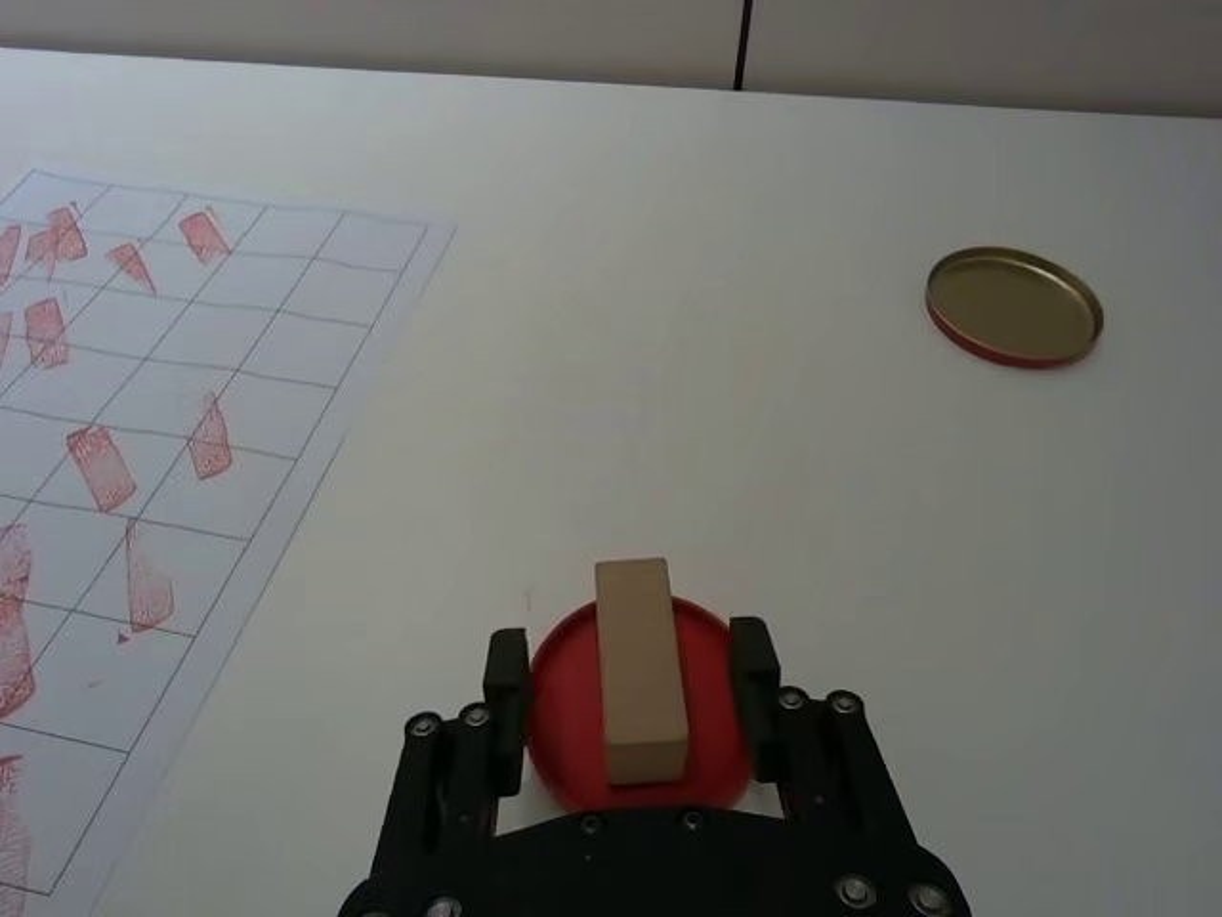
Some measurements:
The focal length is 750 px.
Tell me how wide the stamp is. I need it in cm.
=> I'd put it at 1.9 centimeters.
The stamp: how long? I need it in cm.
=> I'd guess 5.0 centimeters.
camera to the stamp distance pls
I need it in cm.
=> The depth is 17.3 centimeters.
distance camera the paper
I need it in cm.
=> 24.9 centimeters, roughly.
